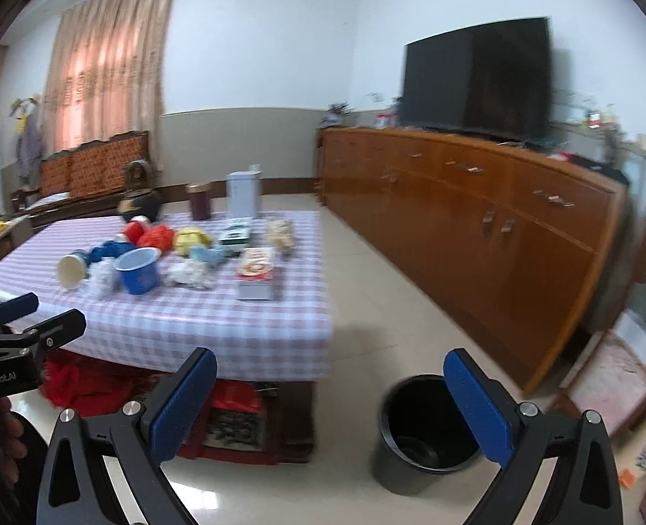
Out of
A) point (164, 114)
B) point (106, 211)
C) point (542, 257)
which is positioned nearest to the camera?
point (542, 257)

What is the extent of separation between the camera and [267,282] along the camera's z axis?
0.37m

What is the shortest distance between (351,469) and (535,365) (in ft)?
2.21

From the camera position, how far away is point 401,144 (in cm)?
128.5

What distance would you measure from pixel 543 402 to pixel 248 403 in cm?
98.7

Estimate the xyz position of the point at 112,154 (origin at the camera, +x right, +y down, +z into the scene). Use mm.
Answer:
(-2129, -1110, 1952)

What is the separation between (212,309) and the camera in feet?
1.15

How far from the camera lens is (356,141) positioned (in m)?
1.76

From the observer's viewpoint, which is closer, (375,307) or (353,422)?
(353,422)

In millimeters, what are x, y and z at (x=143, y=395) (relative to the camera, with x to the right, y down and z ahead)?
(-471, 340, 527)

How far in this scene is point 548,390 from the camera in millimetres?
673

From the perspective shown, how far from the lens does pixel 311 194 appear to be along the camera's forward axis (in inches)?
116.78

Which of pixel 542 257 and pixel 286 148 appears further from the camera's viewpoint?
pixel 286 148

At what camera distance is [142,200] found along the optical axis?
2.061 ft

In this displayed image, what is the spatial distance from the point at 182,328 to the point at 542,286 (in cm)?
92.7

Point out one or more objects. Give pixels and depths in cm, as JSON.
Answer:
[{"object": "flat box", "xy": [257, 276], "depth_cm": 37.5}, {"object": "tin", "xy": [241, 197], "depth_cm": 68.6}, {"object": "bin", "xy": [415, 430], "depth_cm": 57.5}]

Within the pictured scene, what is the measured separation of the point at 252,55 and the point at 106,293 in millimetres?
2869

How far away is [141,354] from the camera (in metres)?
0.32
